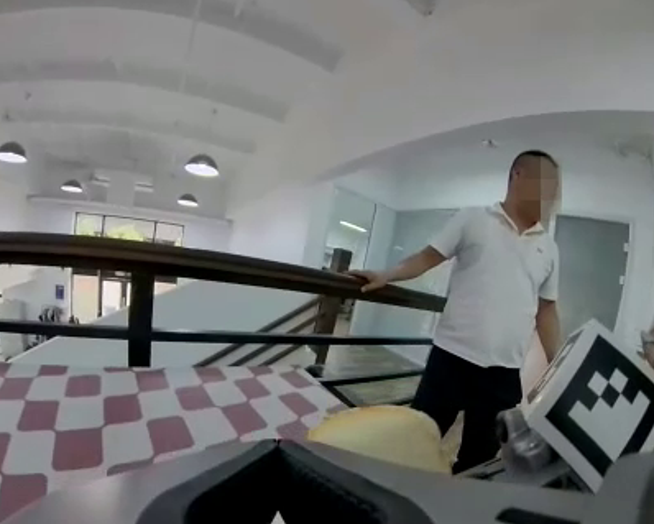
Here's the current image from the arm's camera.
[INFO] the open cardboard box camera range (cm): no open cardboard box in this image
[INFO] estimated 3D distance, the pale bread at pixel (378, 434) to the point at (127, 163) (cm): 657
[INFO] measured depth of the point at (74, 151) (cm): 370
